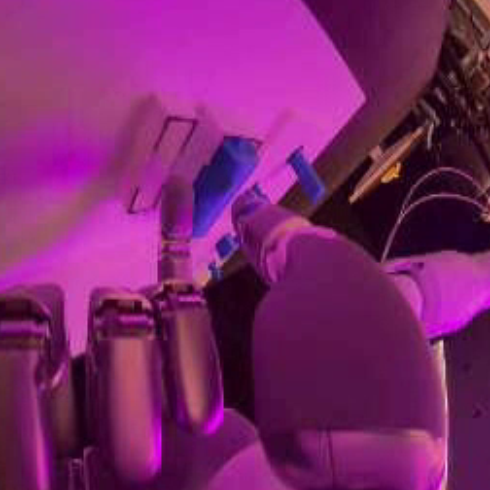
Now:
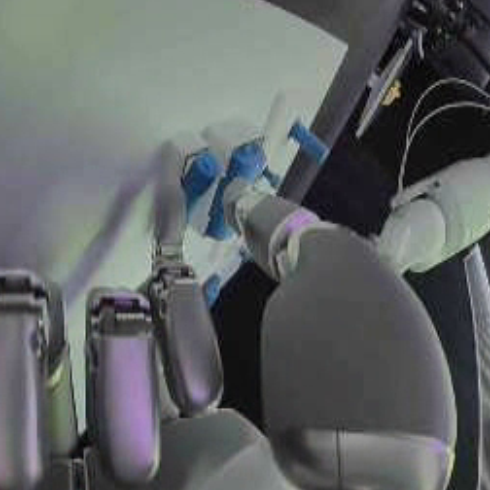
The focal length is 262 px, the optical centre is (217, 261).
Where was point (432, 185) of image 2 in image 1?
[416, 264]
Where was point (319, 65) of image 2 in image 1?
[334, 102]
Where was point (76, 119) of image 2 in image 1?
[64, 17]
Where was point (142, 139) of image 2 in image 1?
[132, 79]
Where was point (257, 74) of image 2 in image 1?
[272, 76]
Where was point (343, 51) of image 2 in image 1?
[360, 100]
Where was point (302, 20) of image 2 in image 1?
[329, 43]
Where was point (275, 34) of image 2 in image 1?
[300, 41]
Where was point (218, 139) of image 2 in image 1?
[213, 120]
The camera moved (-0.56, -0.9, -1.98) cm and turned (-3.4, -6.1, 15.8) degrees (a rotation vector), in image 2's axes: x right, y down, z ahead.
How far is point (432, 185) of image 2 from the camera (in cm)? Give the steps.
In image 1: (416, 264)
Lens distortion: too large to triangulate
Estimated depth ≈ 33.0 cm
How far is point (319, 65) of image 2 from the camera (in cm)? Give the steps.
In image 1: (334, 102)
Lens distortion: too large to triangulate
Estimated depth ≈ 23.0 cm
